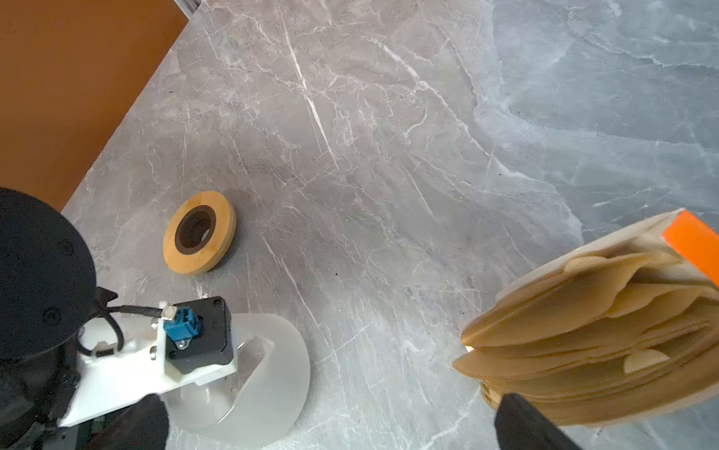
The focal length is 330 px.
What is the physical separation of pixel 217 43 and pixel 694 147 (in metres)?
0.66

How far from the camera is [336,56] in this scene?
462mm

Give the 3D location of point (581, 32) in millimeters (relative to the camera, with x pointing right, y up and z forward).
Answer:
(225, 185, 353)

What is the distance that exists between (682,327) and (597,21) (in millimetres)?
321

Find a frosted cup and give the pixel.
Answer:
[264, 380]

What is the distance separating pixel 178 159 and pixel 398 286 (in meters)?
0.39

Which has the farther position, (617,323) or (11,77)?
(11,77)

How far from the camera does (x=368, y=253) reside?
325mm

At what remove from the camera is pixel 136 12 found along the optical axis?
2.038ft

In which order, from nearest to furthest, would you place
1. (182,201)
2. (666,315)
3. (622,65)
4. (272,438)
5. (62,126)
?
(666,315)
(272,438)
(622,65)
(182,201)
(62,126)

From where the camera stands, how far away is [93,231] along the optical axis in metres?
0.48

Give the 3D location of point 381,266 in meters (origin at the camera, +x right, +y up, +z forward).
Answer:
(0.019, -0.037, 0.315)

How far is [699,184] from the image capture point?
266 millimetres

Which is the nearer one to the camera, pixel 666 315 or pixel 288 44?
pixel 666 315

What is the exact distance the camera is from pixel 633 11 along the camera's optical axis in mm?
343

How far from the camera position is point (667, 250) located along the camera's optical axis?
164 mm

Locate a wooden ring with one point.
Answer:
[199, 233]

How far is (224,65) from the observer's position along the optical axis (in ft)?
1.81

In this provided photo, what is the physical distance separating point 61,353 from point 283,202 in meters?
0.25
